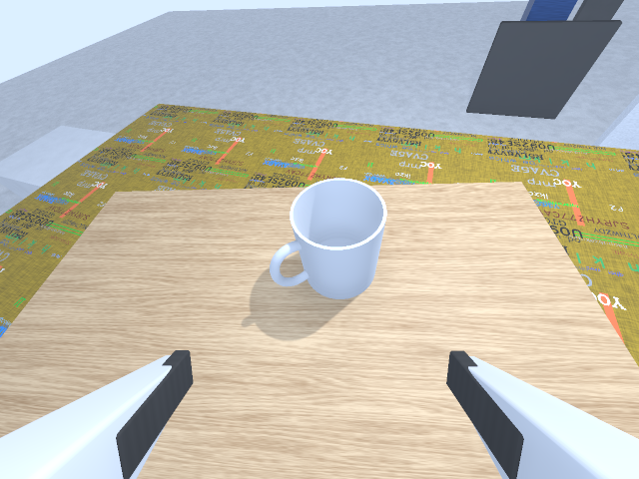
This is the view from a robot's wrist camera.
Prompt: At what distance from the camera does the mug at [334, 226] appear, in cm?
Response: 31.6 cm

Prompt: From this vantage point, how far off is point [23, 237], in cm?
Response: 39.8 cm

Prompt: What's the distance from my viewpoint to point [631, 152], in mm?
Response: 394 mm

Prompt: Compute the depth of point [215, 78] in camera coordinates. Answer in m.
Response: 2.345 m

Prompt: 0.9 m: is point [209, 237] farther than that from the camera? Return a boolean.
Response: false

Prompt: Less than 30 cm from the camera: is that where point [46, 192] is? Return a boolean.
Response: false

